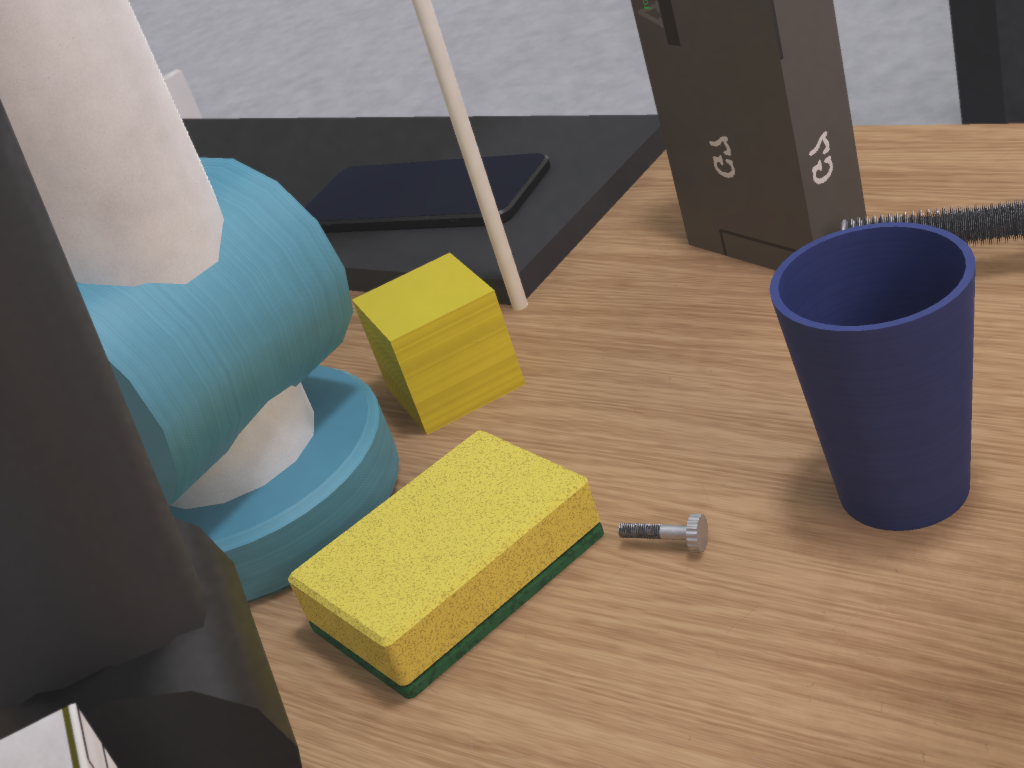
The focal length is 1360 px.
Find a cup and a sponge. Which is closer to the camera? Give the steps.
Cup: at (886, 371), depth: about 44.4 cm
Sponge: at (446, 560), depth: about 50.2 cm
Compare the depths: 44.4 < 50.2
Closer: cup
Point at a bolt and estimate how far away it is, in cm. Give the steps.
Position in the image: (671, 532)
Endpoints: (618, 533), (707, 533)
Size in pixels = 707 - 618 = 89 px
Actual size: about 3.5 cm
Distance from the camera = focal length * actual size / size in pixels = 1360 * 3.5 / 89 = 53.5 cm
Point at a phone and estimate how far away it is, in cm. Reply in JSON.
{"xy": [423, 194], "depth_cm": 79.3}
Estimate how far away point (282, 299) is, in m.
0.55
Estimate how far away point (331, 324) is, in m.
0.57
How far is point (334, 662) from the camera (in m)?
0.52
